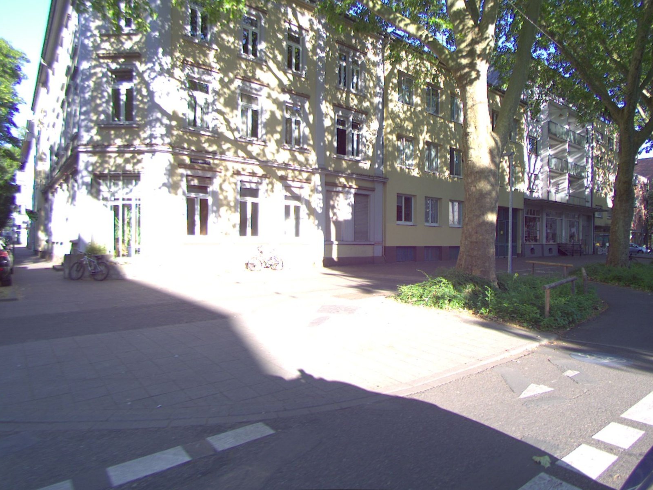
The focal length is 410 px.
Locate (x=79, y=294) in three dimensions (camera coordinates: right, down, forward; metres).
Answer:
(-6.43, 1.23, 10.88)

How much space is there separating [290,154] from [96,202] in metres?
8.23

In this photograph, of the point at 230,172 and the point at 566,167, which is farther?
the point at 566,167

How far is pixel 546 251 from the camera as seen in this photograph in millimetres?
35214

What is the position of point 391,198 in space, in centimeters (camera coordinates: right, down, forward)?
(377, -259, 2321)

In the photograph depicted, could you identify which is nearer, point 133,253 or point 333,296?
point 333,296

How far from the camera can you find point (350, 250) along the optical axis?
70.8ft

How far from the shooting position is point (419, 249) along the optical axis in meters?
24.8

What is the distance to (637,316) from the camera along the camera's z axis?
7.98 m

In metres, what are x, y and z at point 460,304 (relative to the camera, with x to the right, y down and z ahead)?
(2.99, 1.27, 8.92)

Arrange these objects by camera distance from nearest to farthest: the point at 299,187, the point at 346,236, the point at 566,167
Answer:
the point at 299,187
the point at 346,236
the point at 566,167

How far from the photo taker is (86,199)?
16.0m

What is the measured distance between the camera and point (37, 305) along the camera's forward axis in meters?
9.17

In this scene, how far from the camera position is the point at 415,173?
24462mm

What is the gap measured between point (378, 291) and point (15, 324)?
7999mm

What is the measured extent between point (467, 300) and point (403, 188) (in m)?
15.4

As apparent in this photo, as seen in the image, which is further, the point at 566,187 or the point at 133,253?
the point at 566,187

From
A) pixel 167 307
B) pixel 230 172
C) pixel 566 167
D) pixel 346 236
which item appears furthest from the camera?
pixel 566 167

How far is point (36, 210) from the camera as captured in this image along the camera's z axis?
3497 centimetres

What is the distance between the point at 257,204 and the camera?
18.8m

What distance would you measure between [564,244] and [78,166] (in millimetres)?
37982

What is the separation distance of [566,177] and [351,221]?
27.5 m

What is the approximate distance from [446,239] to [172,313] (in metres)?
21.3
